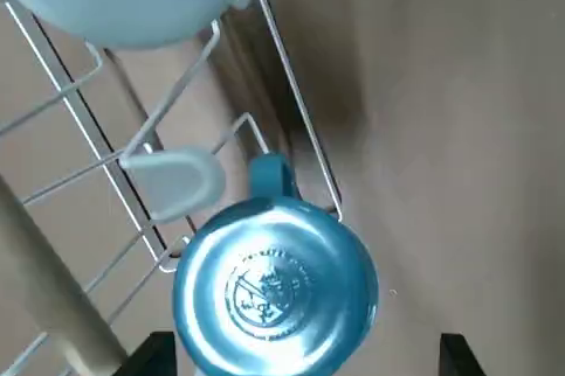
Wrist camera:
Set the gripper width for the blue cup: how wide is it in cm? Reply in plain English. Answer: Best guess: 6 cm.
How far from the camera would you say the blue cup is in cm? Reply in plain English. Answer: 15 cm or so.
